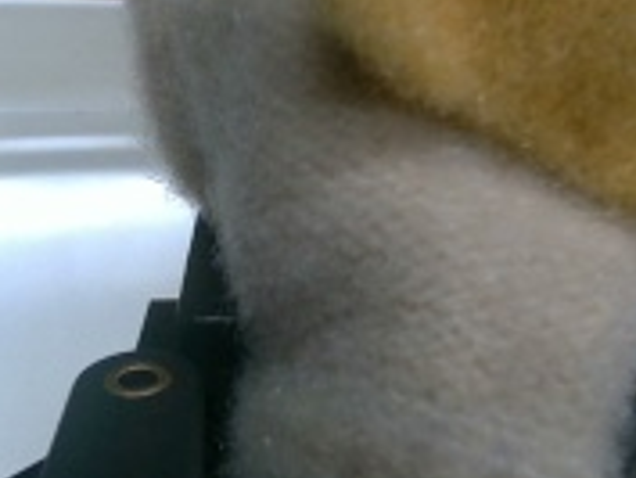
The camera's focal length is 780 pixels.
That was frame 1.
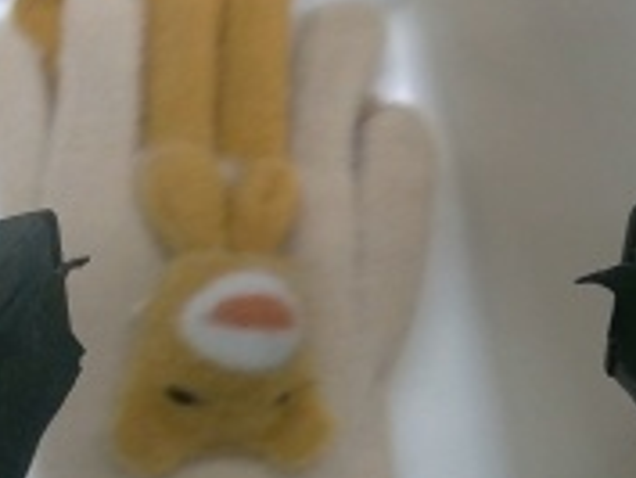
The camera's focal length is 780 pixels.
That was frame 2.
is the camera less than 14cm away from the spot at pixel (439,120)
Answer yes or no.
no
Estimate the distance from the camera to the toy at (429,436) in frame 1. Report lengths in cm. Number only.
6.2
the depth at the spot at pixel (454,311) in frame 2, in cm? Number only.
21.6
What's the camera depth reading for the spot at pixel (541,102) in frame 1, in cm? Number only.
6.4
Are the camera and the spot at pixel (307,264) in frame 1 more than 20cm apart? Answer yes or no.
no
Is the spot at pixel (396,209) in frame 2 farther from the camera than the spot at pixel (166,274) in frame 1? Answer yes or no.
no
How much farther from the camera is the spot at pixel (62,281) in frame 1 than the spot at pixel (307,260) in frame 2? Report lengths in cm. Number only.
6.4
